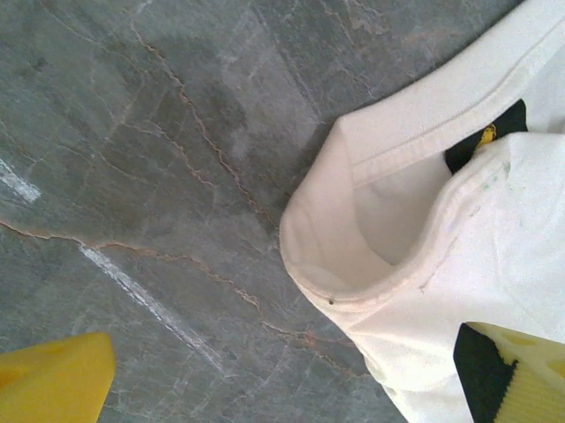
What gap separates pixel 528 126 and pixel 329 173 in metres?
0.105

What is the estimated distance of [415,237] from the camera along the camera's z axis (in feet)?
0.529

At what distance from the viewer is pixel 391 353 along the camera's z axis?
160 mm

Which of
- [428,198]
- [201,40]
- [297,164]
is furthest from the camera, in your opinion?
[428,198]

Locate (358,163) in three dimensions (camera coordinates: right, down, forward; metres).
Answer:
(0.034, -0.021, 0.145)

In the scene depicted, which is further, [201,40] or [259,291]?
[259,291]

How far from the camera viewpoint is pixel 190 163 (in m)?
0.128

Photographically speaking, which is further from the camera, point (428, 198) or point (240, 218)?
point (428, 198)

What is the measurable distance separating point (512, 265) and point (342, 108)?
0.426 feet

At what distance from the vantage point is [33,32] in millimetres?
102

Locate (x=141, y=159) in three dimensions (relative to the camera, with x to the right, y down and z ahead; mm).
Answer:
(-48, -19, 123)

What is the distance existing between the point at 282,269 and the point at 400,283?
0.050 meters

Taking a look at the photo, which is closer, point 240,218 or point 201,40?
point 201,40

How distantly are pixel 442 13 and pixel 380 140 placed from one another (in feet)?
0.174

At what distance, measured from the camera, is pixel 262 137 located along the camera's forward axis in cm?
13.1

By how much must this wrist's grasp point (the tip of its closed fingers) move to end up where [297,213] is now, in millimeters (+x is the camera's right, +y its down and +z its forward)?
(7, -34, 42)

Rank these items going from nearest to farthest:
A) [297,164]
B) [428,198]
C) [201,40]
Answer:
[201,40] → [297,164] → [428,198]

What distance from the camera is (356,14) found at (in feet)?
0.409

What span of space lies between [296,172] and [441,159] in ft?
0.227

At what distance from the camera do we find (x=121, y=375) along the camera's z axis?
0.151m

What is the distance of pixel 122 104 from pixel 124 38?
20 mm

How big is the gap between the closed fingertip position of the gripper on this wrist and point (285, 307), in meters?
0.069

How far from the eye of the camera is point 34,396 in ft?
0.219

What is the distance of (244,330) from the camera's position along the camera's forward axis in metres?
0.160

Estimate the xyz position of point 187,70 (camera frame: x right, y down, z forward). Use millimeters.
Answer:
(-31, -48, 117)

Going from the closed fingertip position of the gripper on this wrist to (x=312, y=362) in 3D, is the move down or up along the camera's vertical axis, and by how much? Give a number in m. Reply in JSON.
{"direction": "down", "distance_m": 0.043}

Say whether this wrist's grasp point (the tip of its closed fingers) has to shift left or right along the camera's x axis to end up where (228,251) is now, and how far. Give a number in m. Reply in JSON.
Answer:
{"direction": "left", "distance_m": 0.022}
